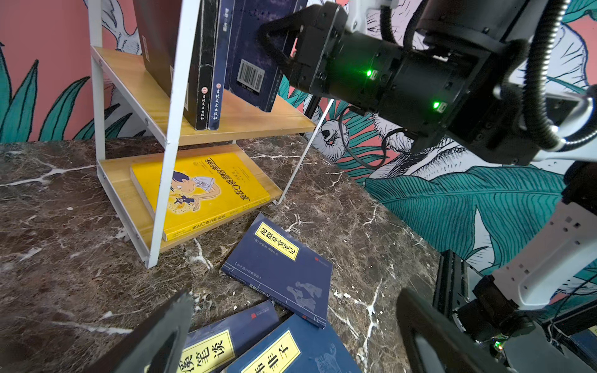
<question>If the yellow book near (216, 188) were slid to the dark book near (270, 262), which way would it move in the image, down or up?</question>
<answer>down</answer>
<question>Does the yellow book near (216, 188) show up to the left of the hand in the frame?</question>
<answer>yes</answer>
<question>keeping the gripper still, which horizontal direction in the frame should the dark book near (270, 262) go to line up with it?</question>
<answer>right</answer>
<question>If the gripper moves 300 mm forward, will its fingertips undershoot the dark book near (270, 262)?</question>
<answer>no</answer>
